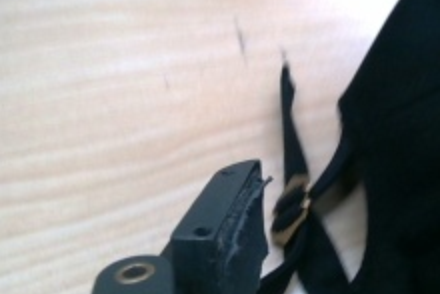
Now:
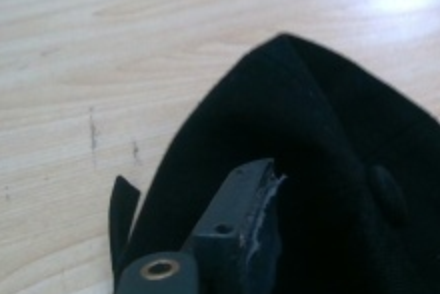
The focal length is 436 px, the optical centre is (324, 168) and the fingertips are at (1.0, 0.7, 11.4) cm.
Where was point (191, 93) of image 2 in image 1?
[329, 10]
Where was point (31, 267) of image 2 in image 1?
[198, 142]
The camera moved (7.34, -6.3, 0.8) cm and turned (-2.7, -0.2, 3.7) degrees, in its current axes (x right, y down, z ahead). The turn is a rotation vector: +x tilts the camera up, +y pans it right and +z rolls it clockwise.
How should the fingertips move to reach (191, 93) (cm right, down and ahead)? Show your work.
Same point in image 1: (329, 10)
Lens distortion: small
Corrected for the turn = (329, 10) rotated by (2.7, 0.2, -3.7) degrees = (320, -14)
Shift in x = 320 - 191 = 129 px
Pixels from centre = 320 - 324 = -4 px
Depth = (focal length * move right - pixels from centre * move ahead) / shift = (436 * 7.34 - (-4) * 0.8) / 129 = (3200.24 - (-3.2)) / 129 = 3203.44 / 129 = 24.8 cm
Right of the camera = (x - centre x) * depth / focal length = (191 - 324) * 24.8 / 436 = -7.6 cm
Down from the camera = (y - centre y) * depth / focal length = (93 - 168) * 24.8 / 436 = -4.3 cm
From the fingertips = (right, down, depth) - fingertips = (-7.6, -4.3, 24.8) - (1.0, 0.7, 11.4) = (-8.6, -5.0, 13.4) cm
Is that point where the fingertips would close? no
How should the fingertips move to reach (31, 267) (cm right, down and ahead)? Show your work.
Same point in image 1: (198, 142)
Lens distortion: small
Corrected for the turn = (198, 142) rotated by (2.7, 0.2, -3.7) degrees = (197, 130)
Shift in x = 197 - 31 = 166 px
Pixels from centre = 197 - 324 = -127 px
Depth = (focal length * move right - pixels from centre * move ahead) / shift = (436 * 7.34 - (-127) * 0.8) / 166 = (3200.24 - (-101.6)) / 166 = 3301.84 / 166 = 19.9 cm
Right of the camera: about -13.6 cm
Down from the camera: about 4.6 cm
From the fingertips = (right, down, depth) - fingertips = (-13.6, 4.6, 19.9) - (1.0, 0.7, 11.4) = (-14.6, 3.9, 8.5) cm
Is that point where the fingertips would close? no
